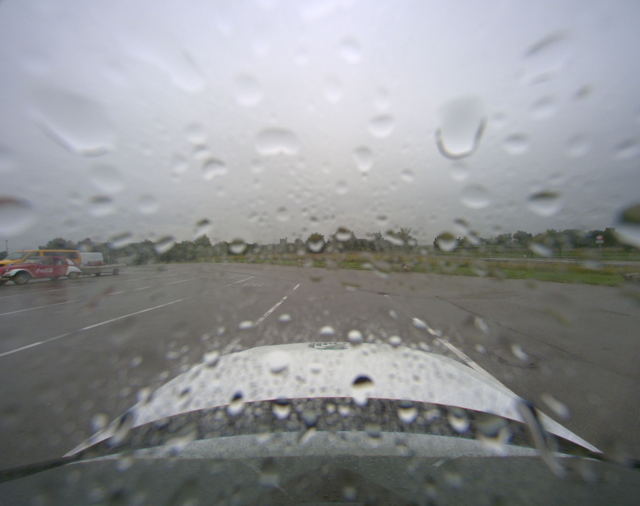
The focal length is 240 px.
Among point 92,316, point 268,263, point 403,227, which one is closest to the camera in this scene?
point 92,316

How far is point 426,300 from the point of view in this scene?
7.37 metres

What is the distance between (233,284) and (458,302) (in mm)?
9890

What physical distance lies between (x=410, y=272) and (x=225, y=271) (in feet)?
49.0

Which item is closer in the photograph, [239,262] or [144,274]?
[144,274]

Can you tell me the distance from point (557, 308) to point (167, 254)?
285ft

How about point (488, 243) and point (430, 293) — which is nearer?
point (430, 293)

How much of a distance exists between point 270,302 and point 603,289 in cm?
1069

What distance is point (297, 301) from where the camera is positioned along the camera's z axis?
7817 millimetres

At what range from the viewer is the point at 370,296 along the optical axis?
8.26 metres

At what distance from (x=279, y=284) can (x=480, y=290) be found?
336 inches

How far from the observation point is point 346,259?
22.9 m

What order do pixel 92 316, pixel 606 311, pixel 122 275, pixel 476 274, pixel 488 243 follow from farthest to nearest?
pixel 488 243 → pixel 122 275 → pixel 476 274 → pixel 92 316 → pixel 606 311

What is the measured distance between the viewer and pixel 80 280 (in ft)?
47.8

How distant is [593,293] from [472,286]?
313 cm

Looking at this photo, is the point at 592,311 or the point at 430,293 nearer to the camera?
the point at 592,311

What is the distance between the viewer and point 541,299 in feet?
22.4

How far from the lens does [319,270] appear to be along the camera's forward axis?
18115 mm

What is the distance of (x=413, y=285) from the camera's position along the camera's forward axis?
10.2 m

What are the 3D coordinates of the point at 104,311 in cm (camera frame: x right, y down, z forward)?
(-606, 162, 660)

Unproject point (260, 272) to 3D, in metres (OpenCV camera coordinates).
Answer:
(-5.11, 1.60, 19.03)

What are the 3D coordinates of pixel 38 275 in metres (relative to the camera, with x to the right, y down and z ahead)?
(-16.28, 1.31, 13.63)

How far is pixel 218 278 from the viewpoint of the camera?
14.8 meters
